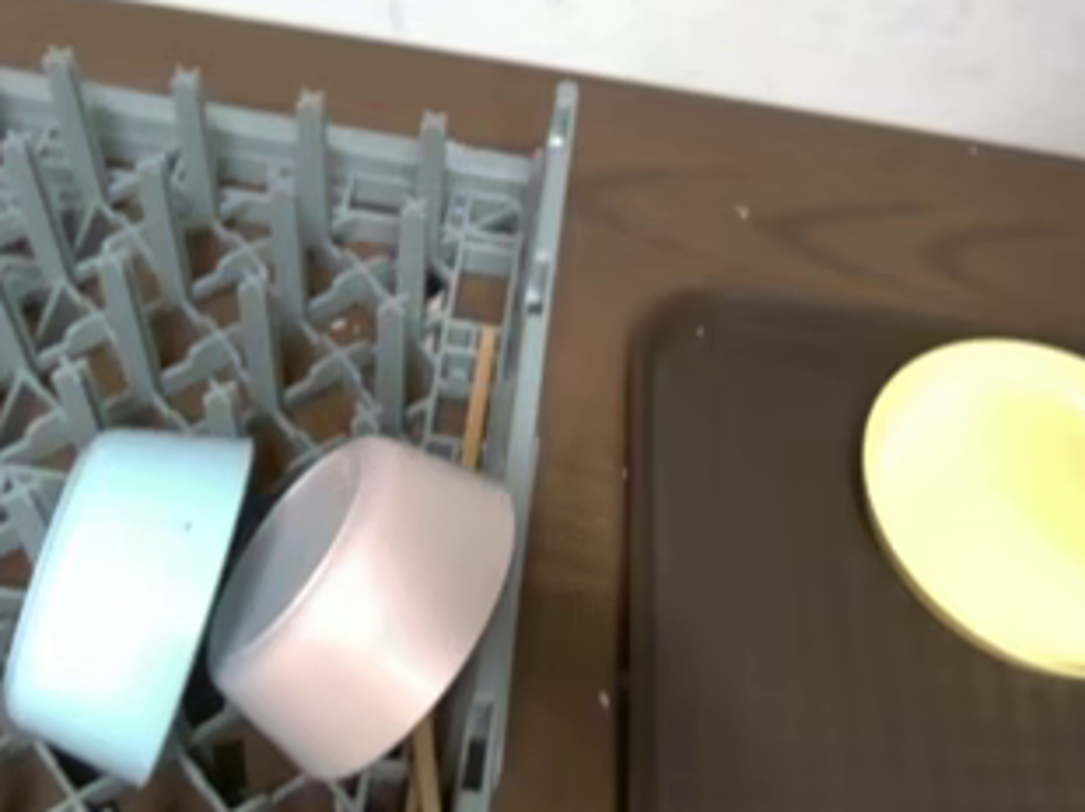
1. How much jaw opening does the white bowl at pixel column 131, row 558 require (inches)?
About 2.0 inches.
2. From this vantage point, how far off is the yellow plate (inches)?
About 21.4 inches.
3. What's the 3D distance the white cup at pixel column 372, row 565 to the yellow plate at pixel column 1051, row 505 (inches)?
About 14.1 inches.
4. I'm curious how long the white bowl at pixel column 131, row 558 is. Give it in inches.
About 3.9 inches.
